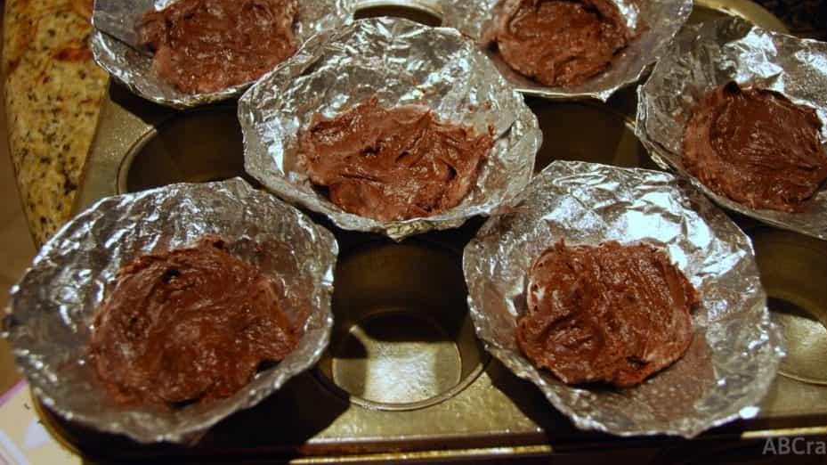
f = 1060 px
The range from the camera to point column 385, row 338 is 485 mm.
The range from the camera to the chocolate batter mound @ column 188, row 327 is 413 mm.
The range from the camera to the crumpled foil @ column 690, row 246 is 457 mm.
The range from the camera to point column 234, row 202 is 442 mm.
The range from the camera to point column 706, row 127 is 491 mm.
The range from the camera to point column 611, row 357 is 414 mm.
